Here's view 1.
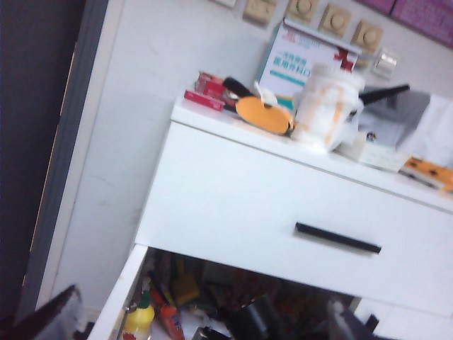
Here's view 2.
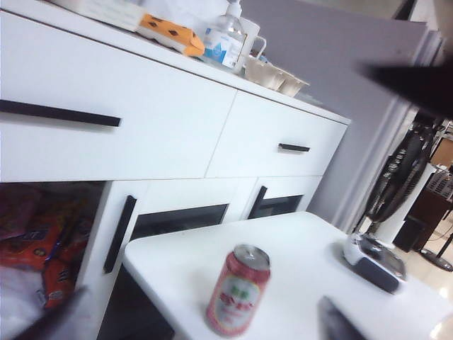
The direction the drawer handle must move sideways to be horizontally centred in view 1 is left.
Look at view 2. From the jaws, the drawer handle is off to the left as seen in the photo.
